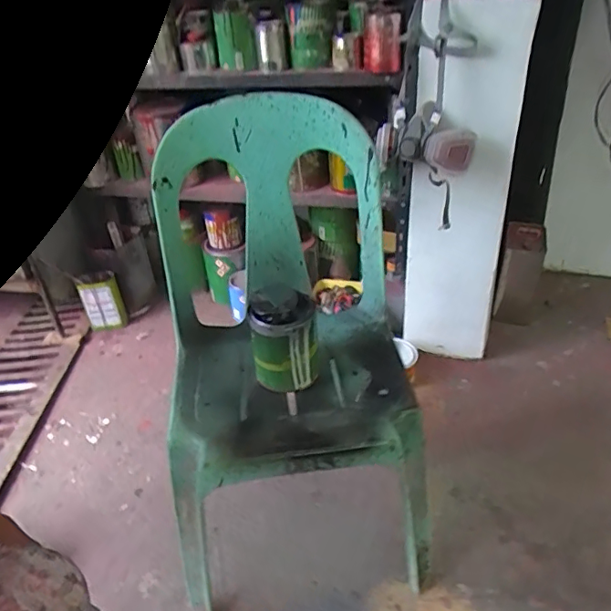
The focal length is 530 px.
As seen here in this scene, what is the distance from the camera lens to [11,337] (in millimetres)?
1847

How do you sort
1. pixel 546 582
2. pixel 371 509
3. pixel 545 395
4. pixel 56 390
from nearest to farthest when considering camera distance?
pixel 546 582 < pixel 371 509 < pixel 545 395 < pixel 56 390

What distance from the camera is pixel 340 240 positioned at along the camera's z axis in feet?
5.820

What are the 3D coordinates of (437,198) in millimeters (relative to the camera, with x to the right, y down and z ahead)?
(310, -252, 1250)

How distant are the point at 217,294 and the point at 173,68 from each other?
2.305 ft

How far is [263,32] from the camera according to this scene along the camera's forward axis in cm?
141.9

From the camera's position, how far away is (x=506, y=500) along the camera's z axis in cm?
110.9

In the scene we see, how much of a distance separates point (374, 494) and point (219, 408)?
0.457 metres

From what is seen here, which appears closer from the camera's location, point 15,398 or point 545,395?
point 545,395

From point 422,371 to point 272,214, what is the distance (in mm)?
695

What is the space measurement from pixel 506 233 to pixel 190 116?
97.5 cm

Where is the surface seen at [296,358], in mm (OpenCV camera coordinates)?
(-14, 86, 854)

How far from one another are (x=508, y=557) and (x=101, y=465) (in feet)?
3.087

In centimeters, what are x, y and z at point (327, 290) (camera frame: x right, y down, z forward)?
(7.0, -4.7, 165.3)

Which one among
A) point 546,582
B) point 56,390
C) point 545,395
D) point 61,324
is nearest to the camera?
point 546,582

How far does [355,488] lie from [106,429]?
2.256 ft

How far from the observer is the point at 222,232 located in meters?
1.769

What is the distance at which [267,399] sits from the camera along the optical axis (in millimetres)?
869

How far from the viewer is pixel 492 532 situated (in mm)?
1060

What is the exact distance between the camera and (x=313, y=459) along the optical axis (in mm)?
744

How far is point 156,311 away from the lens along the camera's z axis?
1835 millimetres

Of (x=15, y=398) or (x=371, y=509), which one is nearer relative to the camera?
(x=371, y=509)

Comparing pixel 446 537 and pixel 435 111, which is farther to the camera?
pixel 435 111
